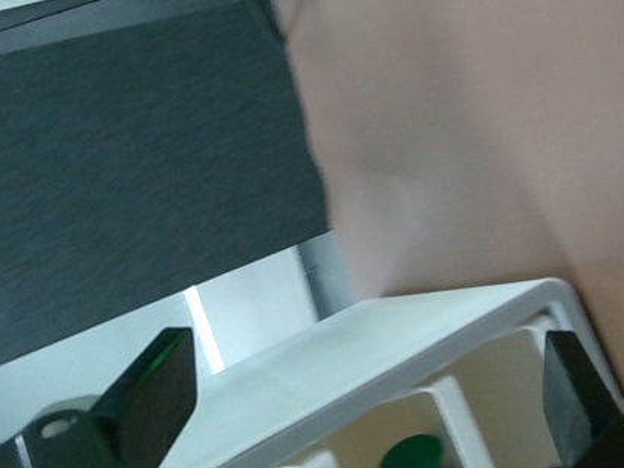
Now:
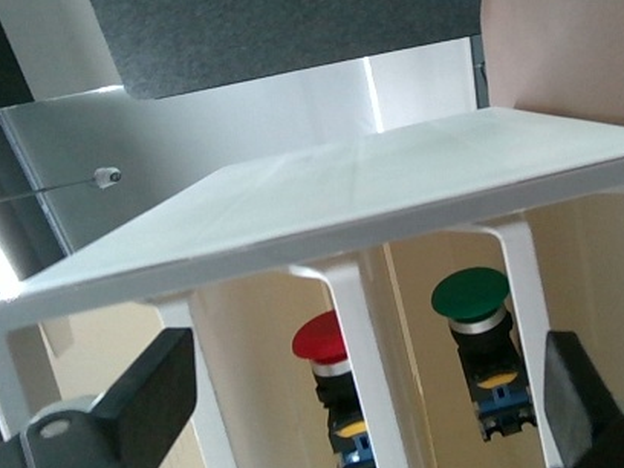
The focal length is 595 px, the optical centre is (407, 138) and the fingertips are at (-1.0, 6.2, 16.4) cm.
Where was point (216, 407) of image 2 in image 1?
out of view
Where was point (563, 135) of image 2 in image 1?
[448, 302]
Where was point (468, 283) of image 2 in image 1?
[406, 453]
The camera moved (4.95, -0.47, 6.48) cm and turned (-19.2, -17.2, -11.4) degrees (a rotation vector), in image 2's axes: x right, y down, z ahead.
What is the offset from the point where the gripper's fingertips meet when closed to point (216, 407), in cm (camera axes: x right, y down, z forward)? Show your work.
Match in image 1: out of view, so can't triangulate
Estimated depth ≈ 22.5 cm
Right of the camera = (x − centre x) × depth ÷ focal length = (216 − 407) × 22.5 ÷ 595 = -7.2 cm
Down from the camera = (y − centre y) × depth ÷ focal length = (407 − 138) × 22.5 ÷ 595 = 10.2 cm
Offset = (right, down, depth) − fingertips = (-7.2, 10.2, 22.5) − (-1.0, 6.2, 16.4) = (-6.2, 4.0, 6.1) cm
Is that point where the fingertips would close? no
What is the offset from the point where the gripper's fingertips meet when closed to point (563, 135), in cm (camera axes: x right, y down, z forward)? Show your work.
Match in image 1: (448, 302)
Lens distortion: small
Corrected for the turn = (448, 302) rotated by (19.2, 17.2, 11.4) degrees = (617, 125)
Parallax in x = 617 − 563 = 54 px
Pixels from centre = 617 − 407 = 210 px
Depth = (focal length × move right − pixels from centre × move ahead) ÷ parallax = (595 × 4.95 − 210 × 6.48) ÷ 54 = (2945.25 − 1360.8) ÷ 54 = 1584.45 ÷ 54 = 29.3 cm
Right of the camera = (x − centre x) × depth ÷ focal length = (563 − 407) × 29.3 ÷ 595 = 7.7 cm
Down from the camera = (y − centre y) × depth ÷ focal length = (135 − 138) × 29.3 ÷ 595 = -0.1 cm
Offset = (right, down, depth) − fingertips = (7.7, -0.1, 29.3) − (-1.0, 6.2, 16.4) = (8.7, -6.3, 12.9) cm
Is that point where the fingertips would close? no
